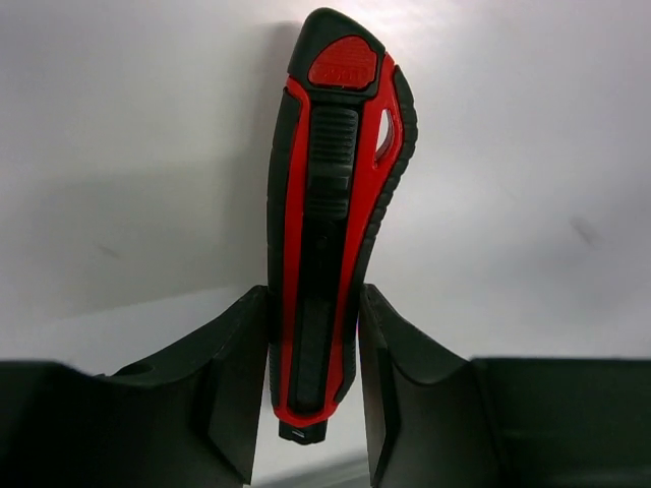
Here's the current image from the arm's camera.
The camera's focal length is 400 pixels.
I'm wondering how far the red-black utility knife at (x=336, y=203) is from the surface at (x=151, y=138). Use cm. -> 6.4 centimeters
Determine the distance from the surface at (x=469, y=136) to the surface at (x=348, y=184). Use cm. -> 6.6 centimeters
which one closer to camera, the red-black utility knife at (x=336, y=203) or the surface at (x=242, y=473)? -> the surface at (x=242, y=473)
